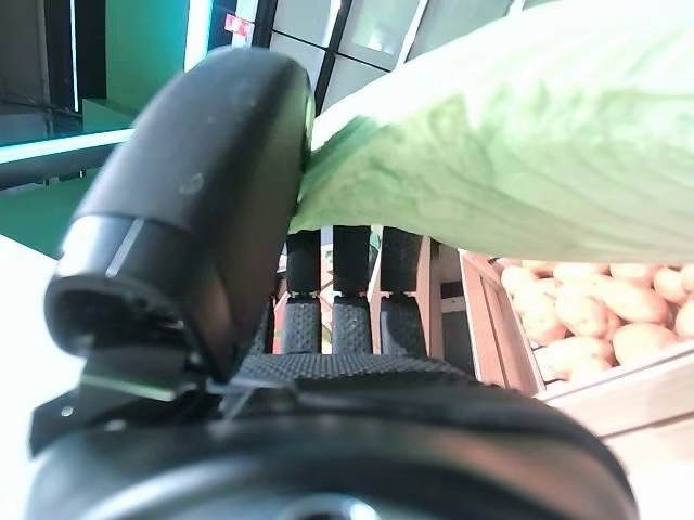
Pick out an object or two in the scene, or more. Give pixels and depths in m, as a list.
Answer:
- leaf [521, 140]: 0.086 m

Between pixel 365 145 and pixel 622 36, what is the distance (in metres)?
0.065

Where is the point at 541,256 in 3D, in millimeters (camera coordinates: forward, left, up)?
(103, -71, 2)

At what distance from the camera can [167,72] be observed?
265.4cm

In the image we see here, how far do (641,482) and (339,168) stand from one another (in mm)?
475

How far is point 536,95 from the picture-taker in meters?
0.082

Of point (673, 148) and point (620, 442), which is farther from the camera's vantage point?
point (620, 442)

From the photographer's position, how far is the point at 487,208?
0.098 metres

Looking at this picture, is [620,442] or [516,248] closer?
[516,248]

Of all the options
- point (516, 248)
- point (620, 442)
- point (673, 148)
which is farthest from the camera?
point (620, 442)

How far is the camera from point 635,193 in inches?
3.23

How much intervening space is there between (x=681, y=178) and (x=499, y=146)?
0.134 feet

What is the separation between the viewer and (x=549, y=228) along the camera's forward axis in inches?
3.78

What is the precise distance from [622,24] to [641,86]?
1.6 centimetres

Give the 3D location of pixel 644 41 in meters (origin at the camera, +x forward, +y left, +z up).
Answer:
(0.073, -0.076, 0.051)

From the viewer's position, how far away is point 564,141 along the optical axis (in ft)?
0.271

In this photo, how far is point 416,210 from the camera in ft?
0.336

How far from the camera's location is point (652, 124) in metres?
0.074
